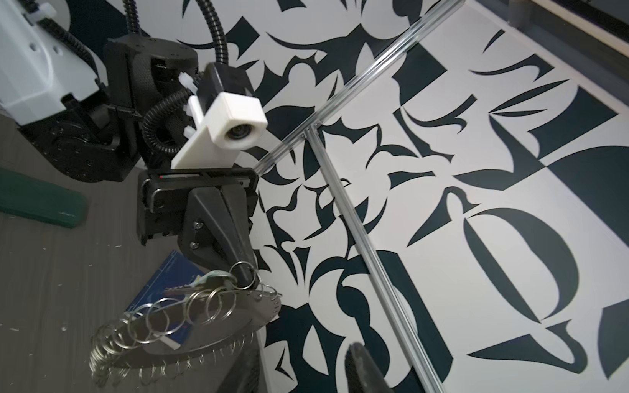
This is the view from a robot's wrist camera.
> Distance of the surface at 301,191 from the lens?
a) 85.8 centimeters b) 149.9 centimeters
a) 85.8 centimeters
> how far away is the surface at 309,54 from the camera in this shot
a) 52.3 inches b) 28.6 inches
b) 28.6 inches
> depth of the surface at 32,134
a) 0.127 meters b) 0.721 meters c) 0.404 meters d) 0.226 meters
d) 0.226 meters
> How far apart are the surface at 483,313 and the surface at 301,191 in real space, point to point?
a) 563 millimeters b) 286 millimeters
a) 563 millimeters
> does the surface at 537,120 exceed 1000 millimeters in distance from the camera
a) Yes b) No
b) No
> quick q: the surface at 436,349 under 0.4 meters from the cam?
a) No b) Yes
a) No
